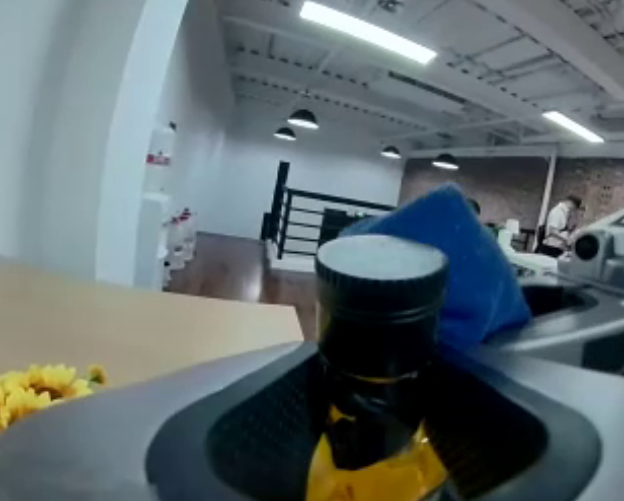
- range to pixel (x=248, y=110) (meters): 4.32
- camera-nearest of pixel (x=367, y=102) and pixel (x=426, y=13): pixel (x=426, y=13)
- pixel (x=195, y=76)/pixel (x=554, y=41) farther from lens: pixel (x=195, y=76)
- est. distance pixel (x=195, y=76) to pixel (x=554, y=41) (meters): 3.35
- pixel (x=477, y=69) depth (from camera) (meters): 2.99
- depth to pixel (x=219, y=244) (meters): 4.28
